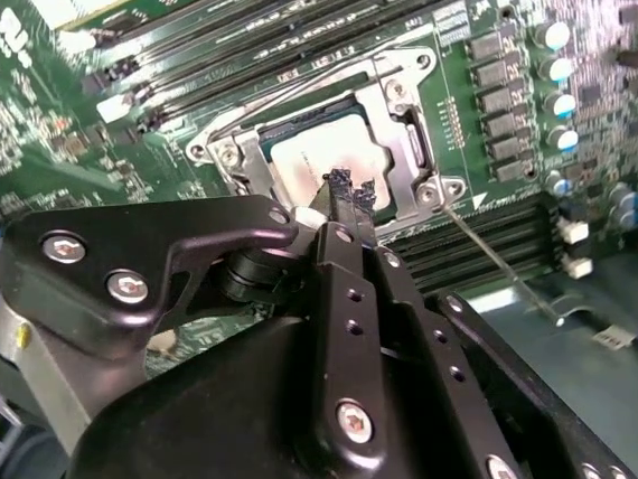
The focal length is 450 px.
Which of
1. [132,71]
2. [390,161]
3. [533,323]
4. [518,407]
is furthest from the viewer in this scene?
[533,323]

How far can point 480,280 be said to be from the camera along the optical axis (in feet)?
0.71

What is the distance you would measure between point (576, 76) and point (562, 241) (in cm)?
6.7

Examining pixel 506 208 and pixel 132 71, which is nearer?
pixel 132 71

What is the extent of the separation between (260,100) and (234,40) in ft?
0.07

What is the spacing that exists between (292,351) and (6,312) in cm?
4.8

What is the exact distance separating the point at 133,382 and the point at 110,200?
14.2cm

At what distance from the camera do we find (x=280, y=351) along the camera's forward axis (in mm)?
79

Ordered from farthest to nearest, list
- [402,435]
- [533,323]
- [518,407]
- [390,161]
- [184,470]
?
1. [533,323]
2. [390,161]
3. [518,407]
4. [402,435]
5. [184,470]

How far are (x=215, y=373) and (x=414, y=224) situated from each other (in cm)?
14.6

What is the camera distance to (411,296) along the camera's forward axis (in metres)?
0.11

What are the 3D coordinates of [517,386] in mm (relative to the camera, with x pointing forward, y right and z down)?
(99, 44, 32)

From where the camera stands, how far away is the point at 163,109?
16.6 centimetres

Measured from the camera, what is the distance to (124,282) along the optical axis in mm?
70

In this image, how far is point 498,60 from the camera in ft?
0.52

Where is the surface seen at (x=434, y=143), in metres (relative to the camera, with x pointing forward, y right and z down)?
(0.181, 0.047, -0.039)

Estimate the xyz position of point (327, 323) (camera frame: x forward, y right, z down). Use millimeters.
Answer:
(80, 1, 15)

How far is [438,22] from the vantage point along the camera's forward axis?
0.16 m

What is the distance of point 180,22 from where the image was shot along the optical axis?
150 millimetres

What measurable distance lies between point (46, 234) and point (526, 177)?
0.18 metres

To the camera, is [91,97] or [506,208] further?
[506,208]

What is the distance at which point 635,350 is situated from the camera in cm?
17.6

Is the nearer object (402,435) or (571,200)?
(402,435)
